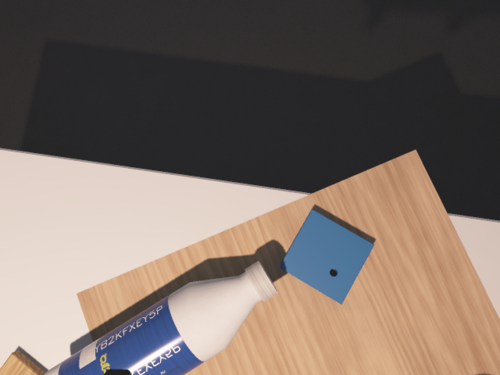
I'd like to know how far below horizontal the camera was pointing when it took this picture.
82 deg.
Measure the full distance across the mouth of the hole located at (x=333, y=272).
7 mm.
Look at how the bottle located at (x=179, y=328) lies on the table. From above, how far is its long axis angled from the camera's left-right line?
32 deg.
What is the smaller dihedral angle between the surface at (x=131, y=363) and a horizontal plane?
2 deg.
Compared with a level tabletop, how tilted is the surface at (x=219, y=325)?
32 deg.
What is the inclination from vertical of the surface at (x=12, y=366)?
90 deg.
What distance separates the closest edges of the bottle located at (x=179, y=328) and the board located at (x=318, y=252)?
12 mm.
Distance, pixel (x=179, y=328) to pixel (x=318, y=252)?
130 mm.
